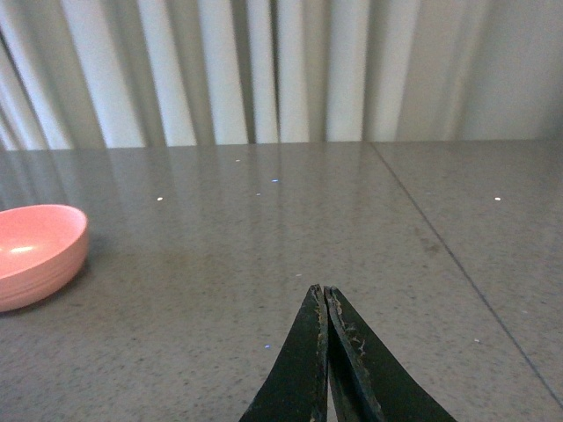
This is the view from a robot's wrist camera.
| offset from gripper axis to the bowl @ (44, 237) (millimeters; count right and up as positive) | (-273, -146) |
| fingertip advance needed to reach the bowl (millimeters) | 246 |
